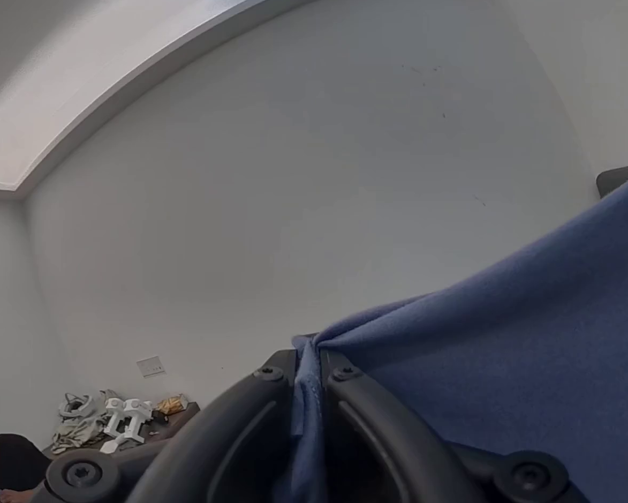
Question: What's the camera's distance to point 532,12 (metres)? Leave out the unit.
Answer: 0.861

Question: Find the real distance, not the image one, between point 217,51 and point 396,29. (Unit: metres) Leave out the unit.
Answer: 0.881

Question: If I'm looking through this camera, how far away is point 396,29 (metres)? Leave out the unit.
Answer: 1.114

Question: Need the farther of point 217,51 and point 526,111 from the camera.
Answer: point 217,51

